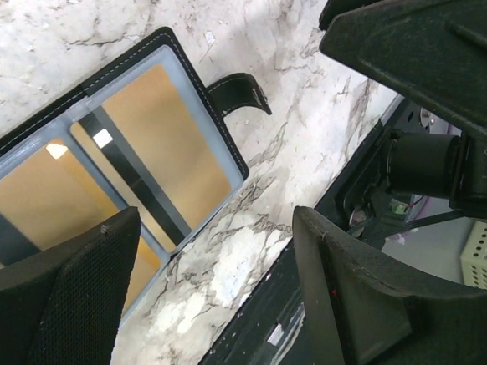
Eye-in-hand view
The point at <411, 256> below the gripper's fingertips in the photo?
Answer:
yes
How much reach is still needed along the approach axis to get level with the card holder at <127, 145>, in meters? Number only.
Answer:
0.038
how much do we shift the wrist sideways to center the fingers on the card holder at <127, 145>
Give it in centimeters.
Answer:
4.3 to the left
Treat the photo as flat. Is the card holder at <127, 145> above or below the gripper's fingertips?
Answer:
above
